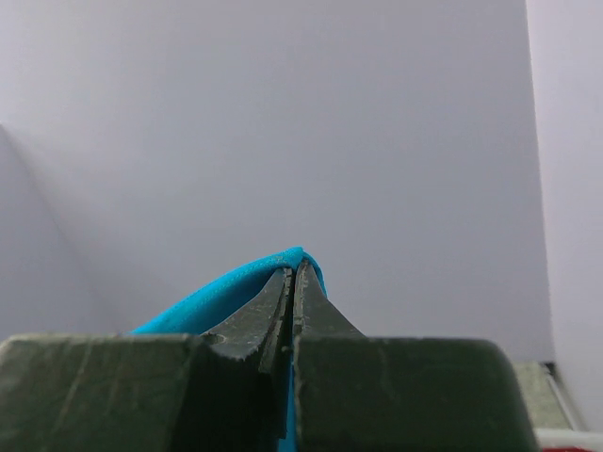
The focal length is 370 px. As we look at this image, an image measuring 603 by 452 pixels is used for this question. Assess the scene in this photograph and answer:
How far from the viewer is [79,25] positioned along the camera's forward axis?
2.498ft

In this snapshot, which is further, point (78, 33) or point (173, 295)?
point (173, 295)

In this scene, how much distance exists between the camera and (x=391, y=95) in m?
0.700

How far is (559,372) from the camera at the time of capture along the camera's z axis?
2.651 feet

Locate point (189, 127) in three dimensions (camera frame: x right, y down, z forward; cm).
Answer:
(-26.1, -21.1, 80.8)

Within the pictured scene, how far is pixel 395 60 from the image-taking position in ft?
2.211

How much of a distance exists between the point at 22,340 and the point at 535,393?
95.2 centimetres

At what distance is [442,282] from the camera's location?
2.767ft

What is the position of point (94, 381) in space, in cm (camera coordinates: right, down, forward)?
(-1.8, 1.3, 3.1)

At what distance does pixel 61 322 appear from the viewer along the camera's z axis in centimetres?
98.8

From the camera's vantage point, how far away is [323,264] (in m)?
0.885

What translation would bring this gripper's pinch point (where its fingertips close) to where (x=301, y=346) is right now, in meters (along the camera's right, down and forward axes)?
(0.005, -0.007, -0.116)

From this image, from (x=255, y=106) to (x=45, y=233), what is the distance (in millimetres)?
695

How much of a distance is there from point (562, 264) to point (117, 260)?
41.45 inches

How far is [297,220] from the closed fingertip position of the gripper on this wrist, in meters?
0.703

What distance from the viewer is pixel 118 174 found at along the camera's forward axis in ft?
2.944

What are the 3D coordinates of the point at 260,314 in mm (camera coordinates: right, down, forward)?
(-12, 22, 90)

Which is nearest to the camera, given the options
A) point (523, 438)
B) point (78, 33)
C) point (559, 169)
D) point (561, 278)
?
point (523, 438)

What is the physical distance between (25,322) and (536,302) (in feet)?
3.972

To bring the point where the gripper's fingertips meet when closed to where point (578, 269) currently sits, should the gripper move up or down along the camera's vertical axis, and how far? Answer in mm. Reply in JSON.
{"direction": "down", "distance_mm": 57}

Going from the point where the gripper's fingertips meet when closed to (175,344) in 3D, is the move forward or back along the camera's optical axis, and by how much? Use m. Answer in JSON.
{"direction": "back", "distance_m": 0.116}

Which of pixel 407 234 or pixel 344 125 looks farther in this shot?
pixel 407 234

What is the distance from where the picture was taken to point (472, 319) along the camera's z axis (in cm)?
86.8

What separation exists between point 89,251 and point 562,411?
3.894 ft

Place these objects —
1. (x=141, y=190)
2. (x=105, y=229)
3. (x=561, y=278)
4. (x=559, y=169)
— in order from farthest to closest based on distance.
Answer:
(x=105, y=229)
(x=141, y=190)
(x=561, y=278)
(x=559, y=169)

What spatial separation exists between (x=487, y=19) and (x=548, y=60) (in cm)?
12.5

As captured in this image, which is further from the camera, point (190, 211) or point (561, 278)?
point (190, 211)
